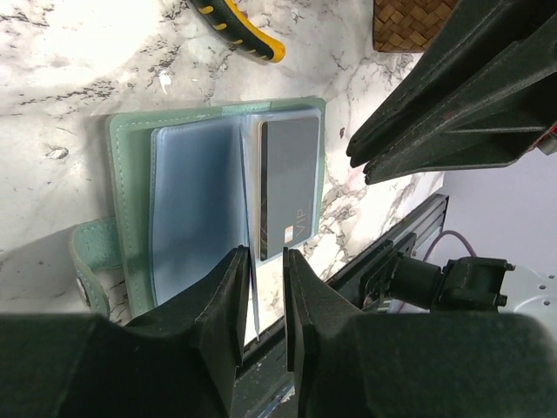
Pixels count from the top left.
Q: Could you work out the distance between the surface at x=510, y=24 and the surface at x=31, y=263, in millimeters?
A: 201 millimeters
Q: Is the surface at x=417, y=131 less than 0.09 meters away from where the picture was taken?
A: Nope
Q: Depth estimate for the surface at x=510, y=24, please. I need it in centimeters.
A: 13.3 centimeters
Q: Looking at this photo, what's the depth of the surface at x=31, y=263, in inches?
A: 4.7 inches
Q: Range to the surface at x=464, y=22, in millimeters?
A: 131 millimeters
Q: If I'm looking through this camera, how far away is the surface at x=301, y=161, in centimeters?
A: 22.0 centimeters
